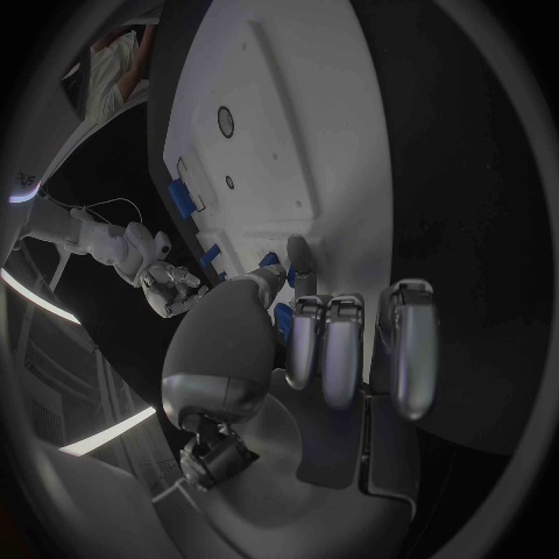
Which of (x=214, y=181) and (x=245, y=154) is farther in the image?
(x=214, y=181)

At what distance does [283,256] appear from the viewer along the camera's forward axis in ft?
0.502

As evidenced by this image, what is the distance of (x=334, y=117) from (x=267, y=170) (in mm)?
56

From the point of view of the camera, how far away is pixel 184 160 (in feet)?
0.516

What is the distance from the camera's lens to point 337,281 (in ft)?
0.438

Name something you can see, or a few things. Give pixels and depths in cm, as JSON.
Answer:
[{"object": "small blue peg", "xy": [283, 315], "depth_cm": 23.0}]

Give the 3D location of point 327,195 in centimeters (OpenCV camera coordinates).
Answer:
(3.0, -4.4, 9.4)

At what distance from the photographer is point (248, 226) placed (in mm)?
180

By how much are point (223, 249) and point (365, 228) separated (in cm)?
22.2

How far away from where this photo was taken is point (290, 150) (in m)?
0.082

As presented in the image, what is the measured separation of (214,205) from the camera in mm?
212

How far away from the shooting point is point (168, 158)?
24.0cm

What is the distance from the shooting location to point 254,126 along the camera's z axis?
86 mm

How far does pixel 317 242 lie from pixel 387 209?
2.14 inches

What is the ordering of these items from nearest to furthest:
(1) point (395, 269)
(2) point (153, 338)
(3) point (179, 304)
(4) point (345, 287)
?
(1) point (395, 269) < (4) point (345, 287) < (3) point (179, 304) < (2) point (153, 338)

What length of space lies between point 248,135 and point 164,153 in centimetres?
29.9

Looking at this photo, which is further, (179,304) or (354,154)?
(179,304)

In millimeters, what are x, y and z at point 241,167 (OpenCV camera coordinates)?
(-34, -77, 118)
